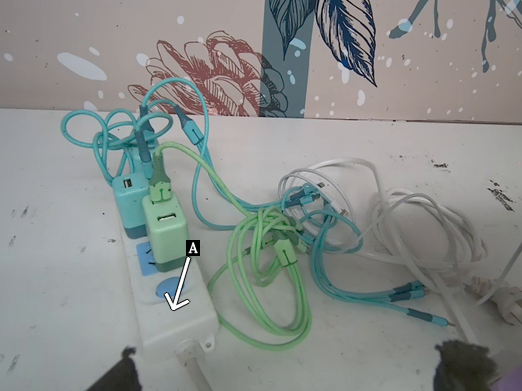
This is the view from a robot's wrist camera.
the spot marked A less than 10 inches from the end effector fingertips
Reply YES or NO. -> YES
